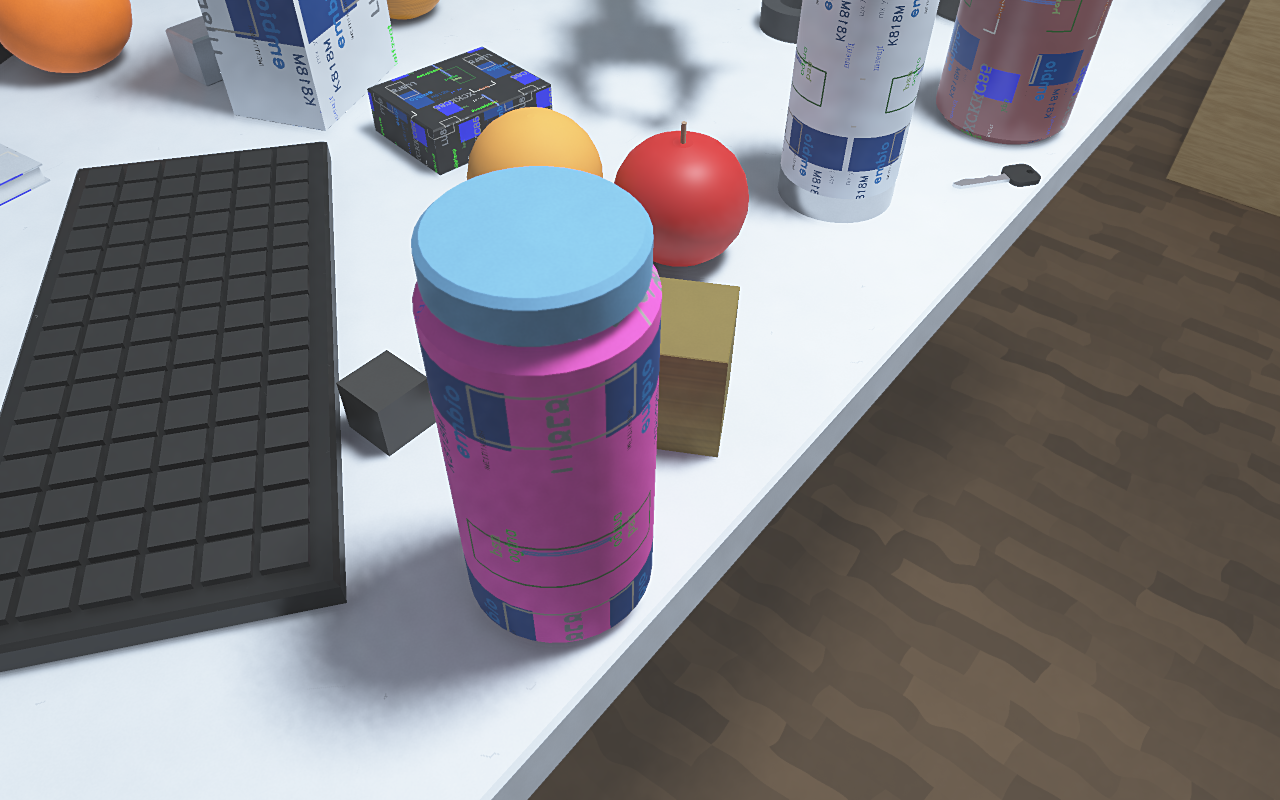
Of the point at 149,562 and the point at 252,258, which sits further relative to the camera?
the point at 252,258

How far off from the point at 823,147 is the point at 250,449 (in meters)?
0.302

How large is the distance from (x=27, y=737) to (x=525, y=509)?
179 mm

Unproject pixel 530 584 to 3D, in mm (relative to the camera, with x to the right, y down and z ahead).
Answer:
(-34, 57, 286)

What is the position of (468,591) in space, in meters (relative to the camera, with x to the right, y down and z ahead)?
(-0.061, 0.068, 0.330)

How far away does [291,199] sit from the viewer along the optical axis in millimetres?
472

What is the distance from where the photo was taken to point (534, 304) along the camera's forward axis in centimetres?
21.1

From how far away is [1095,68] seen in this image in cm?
62.3

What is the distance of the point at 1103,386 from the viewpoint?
1.588m

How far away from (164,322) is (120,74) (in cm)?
29.4

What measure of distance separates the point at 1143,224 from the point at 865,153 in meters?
1.753

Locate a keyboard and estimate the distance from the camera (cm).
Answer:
[176, 409], 36.8 cm

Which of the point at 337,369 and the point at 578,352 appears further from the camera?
the point at 337,369

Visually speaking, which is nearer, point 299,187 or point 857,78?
point 857,78

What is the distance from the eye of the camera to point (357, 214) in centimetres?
49.3

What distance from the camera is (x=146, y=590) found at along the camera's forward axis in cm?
30.9

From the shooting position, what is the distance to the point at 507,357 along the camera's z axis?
0.222 m

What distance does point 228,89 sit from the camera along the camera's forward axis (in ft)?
1.812

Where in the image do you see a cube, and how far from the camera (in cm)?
[387, 402], 36.0 cm
